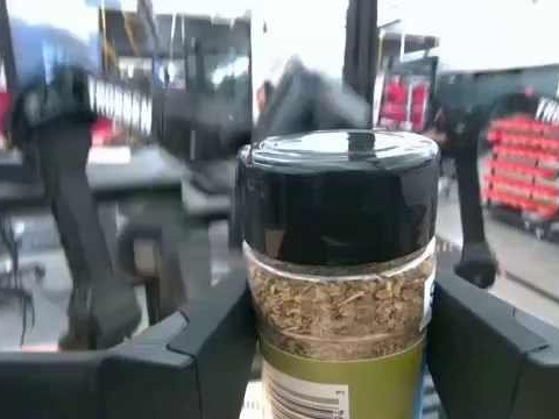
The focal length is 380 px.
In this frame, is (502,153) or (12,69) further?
(502,153)

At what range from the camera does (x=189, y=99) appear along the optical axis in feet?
1.137

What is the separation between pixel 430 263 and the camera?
0.078 m

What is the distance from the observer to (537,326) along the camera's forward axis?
6.2cm

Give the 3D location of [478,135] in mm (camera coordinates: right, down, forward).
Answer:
(343, -128, 626)

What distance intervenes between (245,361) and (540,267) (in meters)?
3.345

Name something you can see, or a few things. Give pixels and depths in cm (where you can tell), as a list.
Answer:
- dark-lidded clear jar (338, 267)
- black lid (339, 210): 6.6 cm

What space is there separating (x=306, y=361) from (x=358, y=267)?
0.078ft

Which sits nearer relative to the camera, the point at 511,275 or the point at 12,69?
the point at 12,69

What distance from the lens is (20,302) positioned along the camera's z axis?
93.96 inches

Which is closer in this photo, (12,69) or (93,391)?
(93,391)

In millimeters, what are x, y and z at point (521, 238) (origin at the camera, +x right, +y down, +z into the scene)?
(2274, 268, 3376)

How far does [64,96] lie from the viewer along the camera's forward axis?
1.350 ft

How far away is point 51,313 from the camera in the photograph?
223.3 centimetres

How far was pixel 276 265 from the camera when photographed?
0.074 metres

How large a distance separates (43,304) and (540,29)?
511.6cm

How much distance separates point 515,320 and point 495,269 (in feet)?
2.159

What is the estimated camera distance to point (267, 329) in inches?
3.18
